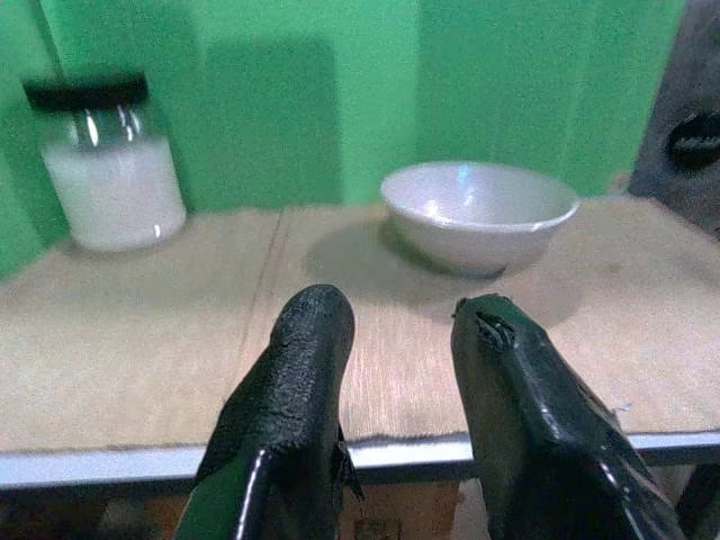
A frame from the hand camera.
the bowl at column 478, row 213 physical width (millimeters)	133
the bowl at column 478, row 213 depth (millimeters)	444
